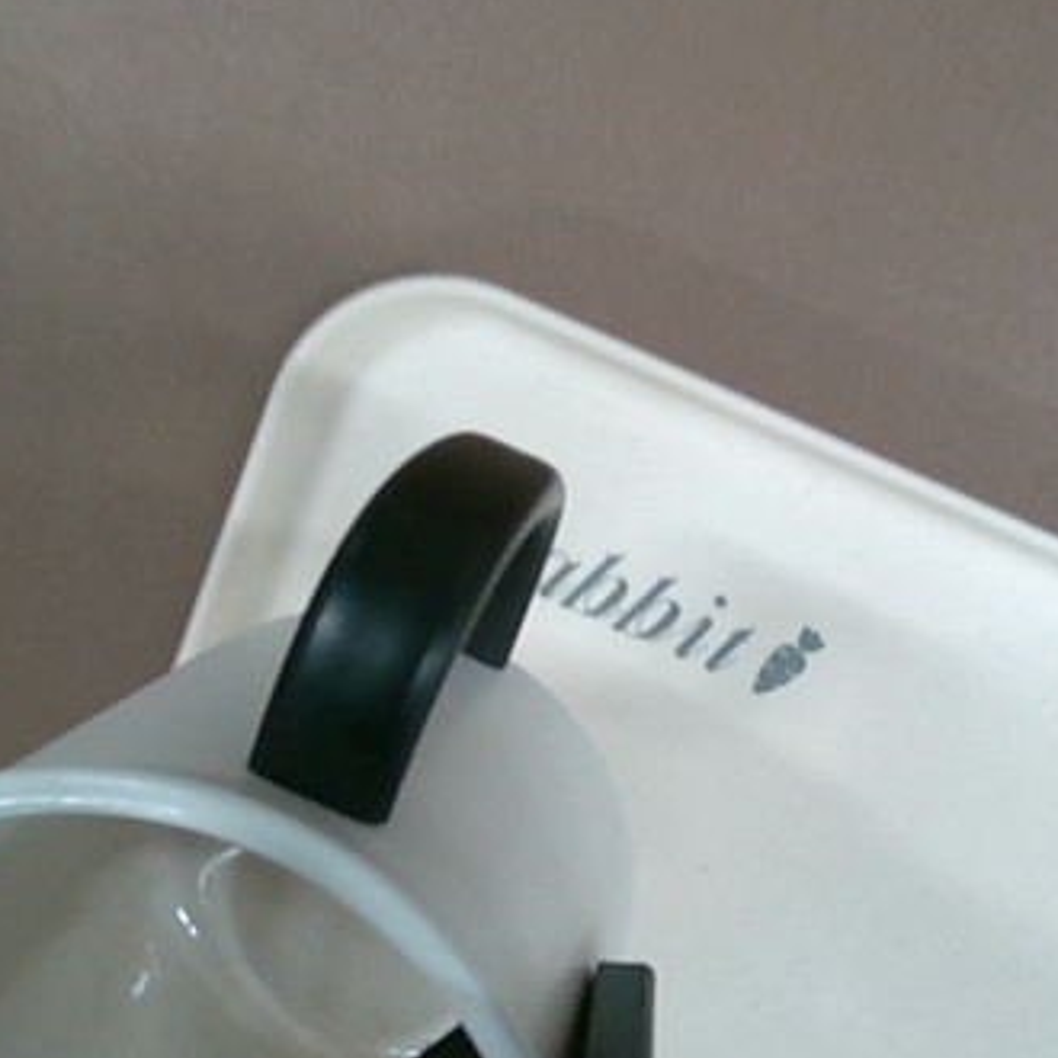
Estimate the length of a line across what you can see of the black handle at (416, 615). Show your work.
Actual size: about 4.5 cm
Edges: (327, 807), (496, 444)
Size in pixels = sqrt((496 - 327)^2 + (807 - 444)^2) = 400 px
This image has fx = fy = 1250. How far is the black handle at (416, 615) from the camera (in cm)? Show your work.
Depth = focal length * actual size / size in pixels = 1250 * 4.5 / 400 = 14.1 cm
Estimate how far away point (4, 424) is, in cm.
25.3
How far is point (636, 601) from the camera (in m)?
0.25
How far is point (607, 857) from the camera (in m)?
0.18
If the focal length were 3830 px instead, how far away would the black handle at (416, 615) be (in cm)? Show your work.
Depth = focal length * actual size / size in pixels = 3830 * 4.5 / 400 = 43.1 cm
